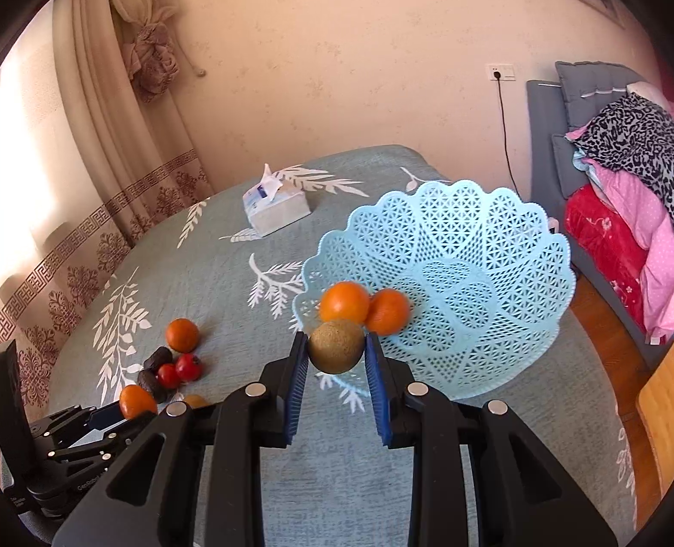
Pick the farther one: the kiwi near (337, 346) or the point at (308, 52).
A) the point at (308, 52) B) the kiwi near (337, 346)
A
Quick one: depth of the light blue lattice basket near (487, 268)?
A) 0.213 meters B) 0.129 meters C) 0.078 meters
A
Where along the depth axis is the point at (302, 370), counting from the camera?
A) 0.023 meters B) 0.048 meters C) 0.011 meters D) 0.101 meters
D
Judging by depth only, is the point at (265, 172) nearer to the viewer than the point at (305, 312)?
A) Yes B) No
B
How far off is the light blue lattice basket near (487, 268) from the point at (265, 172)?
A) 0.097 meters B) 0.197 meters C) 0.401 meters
C
